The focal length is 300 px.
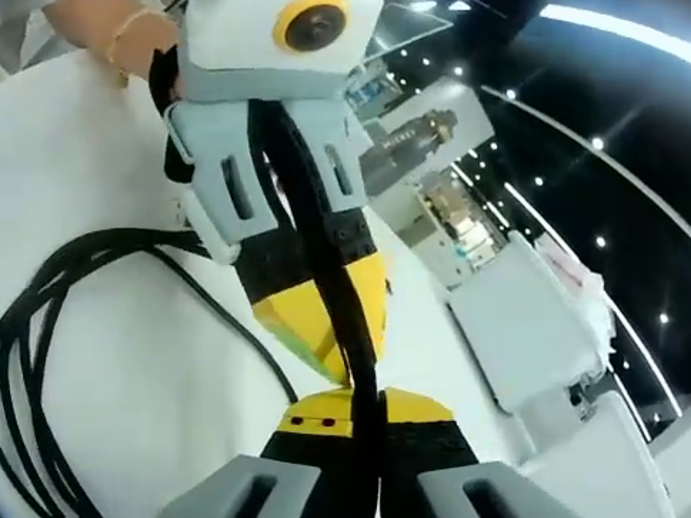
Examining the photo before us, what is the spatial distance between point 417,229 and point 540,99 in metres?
2.457

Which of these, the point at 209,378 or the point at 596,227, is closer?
the point at 209,378

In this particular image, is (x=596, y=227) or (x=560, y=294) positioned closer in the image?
(x=560, y=294)

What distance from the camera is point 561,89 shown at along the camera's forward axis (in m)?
2.365

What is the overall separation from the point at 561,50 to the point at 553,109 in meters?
0.990

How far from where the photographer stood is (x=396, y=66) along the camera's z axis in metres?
4.576

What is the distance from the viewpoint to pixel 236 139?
0.109 m

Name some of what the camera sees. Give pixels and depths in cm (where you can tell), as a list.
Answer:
- cable (30, 371)
- white desk (180, 386): 11.5 cm

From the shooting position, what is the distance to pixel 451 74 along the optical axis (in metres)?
4.230

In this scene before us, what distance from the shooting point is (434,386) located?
1.189 ft

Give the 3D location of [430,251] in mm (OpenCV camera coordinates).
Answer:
(863, -70, 2991)

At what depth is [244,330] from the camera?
169 mm

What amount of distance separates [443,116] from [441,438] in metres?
0.473

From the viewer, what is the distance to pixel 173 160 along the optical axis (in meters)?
0.110

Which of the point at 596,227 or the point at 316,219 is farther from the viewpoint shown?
the point at 596,227

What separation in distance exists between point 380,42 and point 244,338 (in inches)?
27.79

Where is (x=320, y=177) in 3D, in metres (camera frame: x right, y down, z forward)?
(-0.011, -0.035, 0.129)

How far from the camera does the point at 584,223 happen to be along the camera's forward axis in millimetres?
3531
